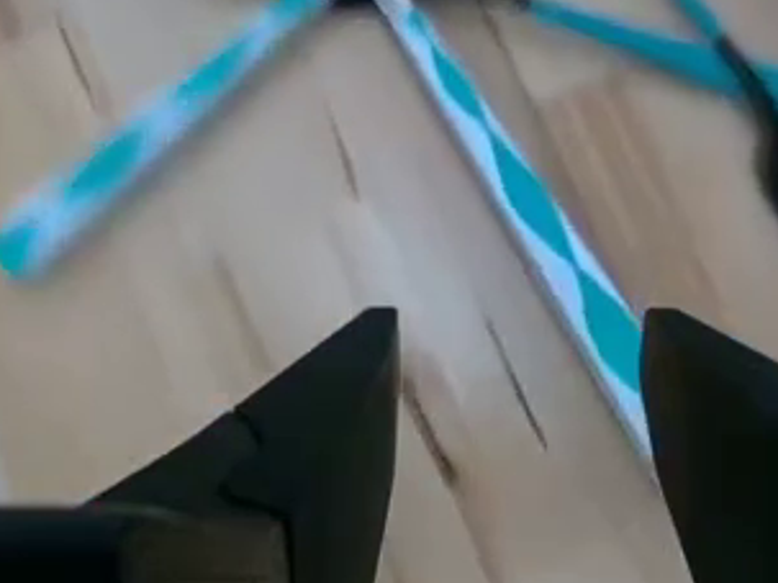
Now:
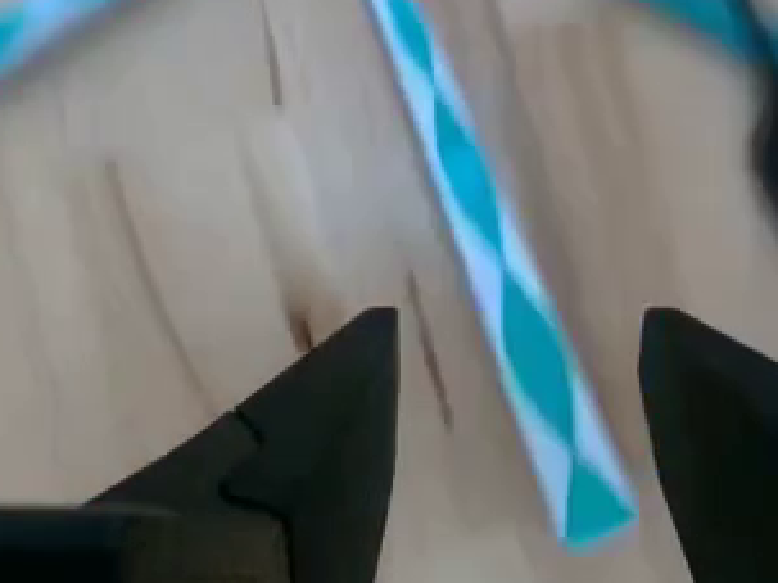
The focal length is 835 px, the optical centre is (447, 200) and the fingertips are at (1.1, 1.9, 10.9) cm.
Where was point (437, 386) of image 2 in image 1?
[527, 413]
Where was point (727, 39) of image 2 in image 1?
[720, 83]
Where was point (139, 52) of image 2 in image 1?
[234, 157]
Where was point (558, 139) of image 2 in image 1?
[595, 189]
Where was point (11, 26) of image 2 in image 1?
[137, 139]
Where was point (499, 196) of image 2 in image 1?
[561, 215]
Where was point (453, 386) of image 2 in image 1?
[542, 411]
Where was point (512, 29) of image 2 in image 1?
[541, 103]
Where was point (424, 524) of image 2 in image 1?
[535, 543]
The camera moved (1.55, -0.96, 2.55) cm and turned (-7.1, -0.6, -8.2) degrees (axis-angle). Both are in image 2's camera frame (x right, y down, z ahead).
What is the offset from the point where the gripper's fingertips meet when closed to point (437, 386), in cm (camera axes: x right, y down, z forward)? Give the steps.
In image 1: (527, 413)
Lens distortion: small
Corrected for the turn = (527, 413) rotated by (7.1, 0.6, 8.2) degrees = (511, 316)
Shift in x = 511 − 437 = 74 px
Pixels from centre = 511 − 447 = 64 px
Depth = (focal length × move right − pixels from centre × move ahead) / shift = (835 × 1.55 − 64 × 2.55) / 74 = (1294.25 − 163.2) / 74 = 1131.05 / 74 = 15.3 cm
Right of the camera = (x − centre x) × depth / focal length = (437 − 447) × 15.3 / 835 = -0.2 cm
Down from the camera = (y − centre y) × depth / focal length = (386 − 200) × 15.3 / 835 = 3.4 cm
From the fingertips = (right, down, depth) − fingertips = (-0.2, 3.4, 15.3) − (1.1, 1.9, 10.9) = (-1.3, 1.5, 4.4) cm
Would the fingertips close on that exact spot? no
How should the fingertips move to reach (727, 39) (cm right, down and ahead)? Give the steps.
In image 1: (720, 83)
Lens distortion: small
Corrected for the turn = (720, 83) rotated by (7.1, 0.6, 8.2) degrees = (758, 17)
Shift in x = 758 − 727 = 31 px
Pixels from centre = 758 − 447 = 311 px
Depth = (focal length × move right − pixels from centre × move ahead) / shift = (835 × 1.55 − 311 × 2.55) / 31 = (1294.25 − 793.05) / 31 = 501.2 / 31 = 16.2 cm
Right of the camera = (x − centre x) × depth / focal length = (727 − 447) × 16.2 / 835 = 5.4 cm
Down from the camera = (y − centre y) × depth / focal length = (39 − 200) × 16.2 / 835 = -3.1 cm
From the fingertips = (right, down, depth) − fingertips = (5.4, -3.1, 16.2) − (1.1, 1.9, 10.9) = (4.3, -5.0, 5.3) cm
Would the fingertips close on that exact spot? no
